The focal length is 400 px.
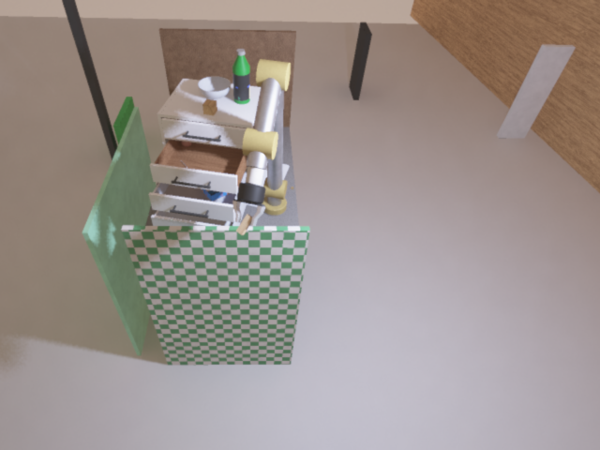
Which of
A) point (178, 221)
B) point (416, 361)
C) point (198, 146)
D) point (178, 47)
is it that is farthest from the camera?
point (416, 361)

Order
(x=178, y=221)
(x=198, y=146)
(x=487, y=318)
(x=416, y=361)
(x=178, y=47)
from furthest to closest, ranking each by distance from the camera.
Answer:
(x=487, y=318)
(x=416, y=361)
(x=178, y=47)
(x=198, y=146)
(x=178, y=221)

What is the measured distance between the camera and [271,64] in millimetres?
1172

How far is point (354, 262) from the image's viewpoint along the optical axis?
2.711 meters

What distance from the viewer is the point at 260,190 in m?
1.157

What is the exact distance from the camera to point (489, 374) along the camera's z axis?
224.6cm

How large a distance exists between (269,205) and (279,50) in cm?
83.6

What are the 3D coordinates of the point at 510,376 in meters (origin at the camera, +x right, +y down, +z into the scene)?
(1.112, 0.805, 2.250)

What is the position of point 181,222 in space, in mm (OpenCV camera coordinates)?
(-459, -11, 1521)

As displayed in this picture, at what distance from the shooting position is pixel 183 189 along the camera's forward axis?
1.618 metres

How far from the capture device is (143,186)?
2160mm

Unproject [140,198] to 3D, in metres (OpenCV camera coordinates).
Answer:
(-0.854, -0.144, 2.090)

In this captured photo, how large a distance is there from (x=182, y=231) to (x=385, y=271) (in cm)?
164.0

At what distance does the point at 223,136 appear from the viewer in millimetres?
1502

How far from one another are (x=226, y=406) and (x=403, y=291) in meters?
1.268

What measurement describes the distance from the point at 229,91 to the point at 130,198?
2.445 feet

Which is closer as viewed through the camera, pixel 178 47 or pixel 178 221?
pixel 178 221

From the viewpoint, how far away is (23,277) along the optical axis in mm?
2394

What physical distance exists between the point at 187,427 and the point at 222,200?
1.138 meters

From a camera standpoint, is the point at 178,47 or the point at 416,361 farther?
the point at 416,361

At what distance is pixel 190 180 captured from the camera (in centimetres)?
146.7

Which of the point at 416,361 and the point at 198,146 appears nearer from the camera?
the point at 198,146

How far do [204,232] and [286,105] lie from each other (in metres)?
1.099
